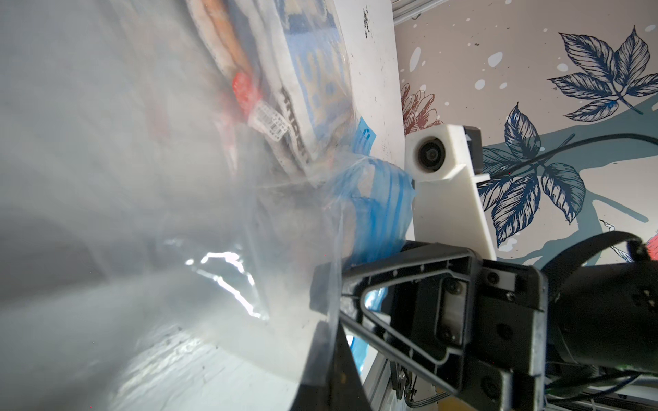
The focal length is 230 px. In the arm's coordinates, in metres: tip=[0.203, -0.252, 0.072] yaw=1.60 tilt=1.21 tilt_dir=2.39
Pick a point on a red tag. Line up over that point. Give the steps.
Red tag: pixel (247, 95)
Where the gripper would land: (327, 331)
Offset right in the picture ≈ -0.021 m
Offset up in the picture ≈ 0.106 m
Picture right, in the arm's axes = (cos(yaw), sin(yaw)) = (cos(1.60), sin(1.60)) = (-0.029, 1.000)
Picture up, in the arm's axes = (-sin(yaw), cos(yaw)) = (-1.000, -0.029)
Move = offset right · picture right + offset up · picture up = -0.021 · (-0.029, 1.000) + 0.106 · (-1.000, -0.029) = (-0.105, -0.024) m
Target = tip + move = (0.203, -0.252) + (-0.105, -0.024) = (0.098, -0.276) m
Distance to move = √((-0.105)² + (-0.024)²) = 0.108 m
Already lined up (within 0.02 m)? 0.108 ≥ 0.02, so no
